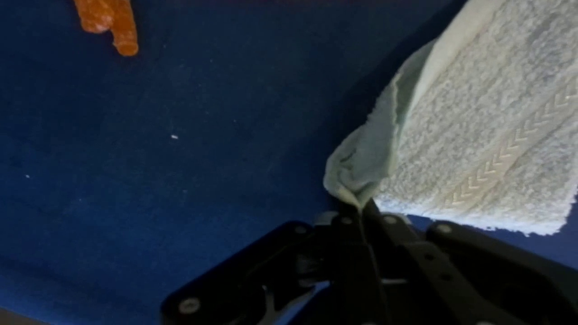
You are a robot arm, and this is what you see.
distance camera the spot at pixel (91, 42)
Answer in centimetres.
13.9 cm.

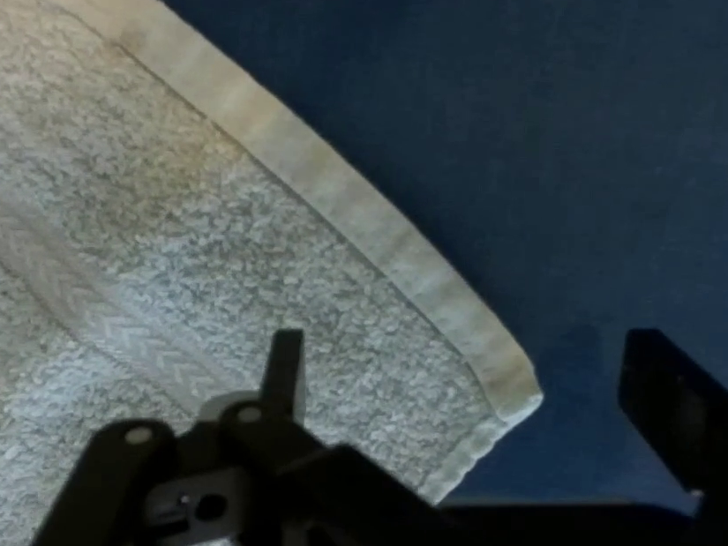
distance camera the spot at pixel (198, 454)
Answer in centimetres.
11.3 cm.

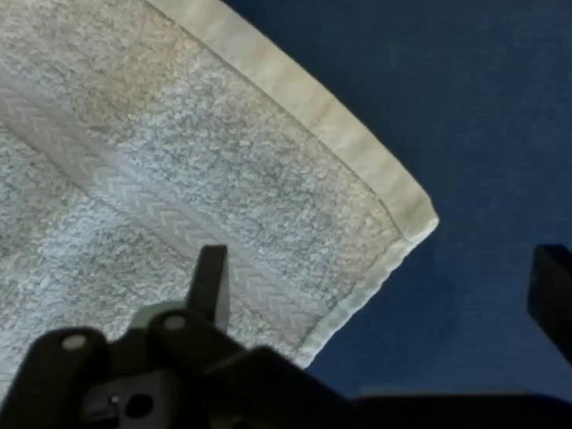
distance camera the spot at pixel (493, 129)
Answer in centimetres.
20.4 cm.

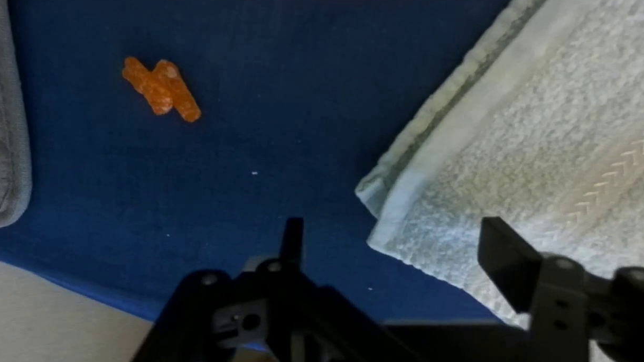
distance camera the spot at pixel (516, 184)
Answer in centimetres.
18.1 cm.

